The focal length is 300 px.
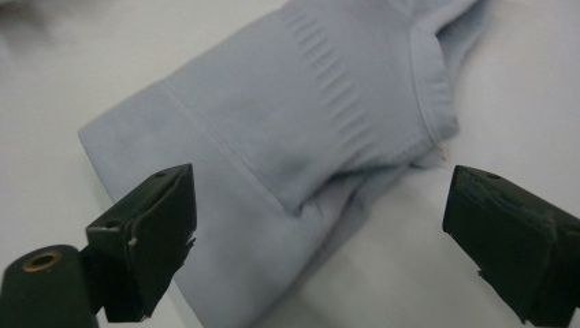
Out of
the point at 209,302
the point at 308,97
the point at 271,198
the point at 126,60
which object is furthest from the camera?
the point at 126,60

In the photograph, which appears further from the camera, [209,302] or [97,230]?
[209,302]

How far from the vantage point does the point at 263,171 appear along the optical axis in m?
0.157

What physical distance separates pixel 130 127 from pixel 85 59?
0.154 m

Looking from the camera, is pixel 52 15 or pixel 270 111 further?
pixel 52 15

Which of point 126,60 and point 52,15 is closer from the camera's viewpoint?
point 126,60

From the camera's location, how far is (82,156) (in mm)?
198

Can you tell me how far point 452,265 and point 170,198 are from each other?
0.412 feet

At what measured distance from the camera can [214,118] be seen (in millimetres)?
173

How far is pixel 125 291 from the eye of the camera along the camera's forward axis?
0.064 m

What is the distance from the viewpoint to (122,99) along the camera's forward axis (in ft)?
0.759

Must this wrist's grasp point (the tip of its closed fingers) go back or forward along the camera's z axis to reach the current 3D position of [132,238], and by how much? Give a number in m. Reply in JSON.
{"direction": "back", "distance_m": 0.050}

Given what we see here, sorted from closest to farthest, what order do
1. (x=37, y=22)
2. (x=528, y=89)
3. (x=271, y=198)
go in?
(x=271, y=198), (x=528, y=89), (x=37, y=22)

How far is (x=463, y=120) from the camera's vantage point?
18.5cm

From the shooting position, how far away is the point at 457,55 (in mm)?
216

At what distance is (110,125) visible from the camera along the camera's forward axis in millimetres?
179

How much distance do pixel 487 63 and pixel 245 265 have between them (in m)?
0.220

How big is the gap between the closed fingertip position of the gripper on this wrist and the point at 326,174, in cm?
4.4

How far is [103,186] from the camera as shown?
0.181 metres

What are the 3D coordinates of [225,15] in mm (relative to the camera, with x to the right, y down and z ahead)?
(-64, -148, 295)

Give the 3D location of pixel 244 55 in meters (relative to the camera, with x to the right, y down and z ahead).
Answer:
(-0.029, -0.069, 0.189)

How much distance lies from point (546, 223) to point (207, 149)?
0.475 ft

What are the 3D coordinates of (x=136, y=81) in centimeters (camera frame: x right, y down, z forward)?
(-12.6, -6.8, 24.4)

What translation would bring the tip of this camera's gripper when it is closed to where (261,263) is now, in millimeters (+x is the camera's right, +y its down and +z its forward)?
(-22, 39, 25)

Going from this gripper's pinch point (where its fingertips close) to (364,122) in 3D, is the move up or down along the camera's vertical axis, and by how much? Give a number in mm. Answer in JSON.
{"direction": "up", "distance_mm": 30}

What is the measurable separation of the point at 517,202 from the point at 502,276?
0.019m

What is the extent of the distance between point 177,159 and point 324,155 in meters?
0.081
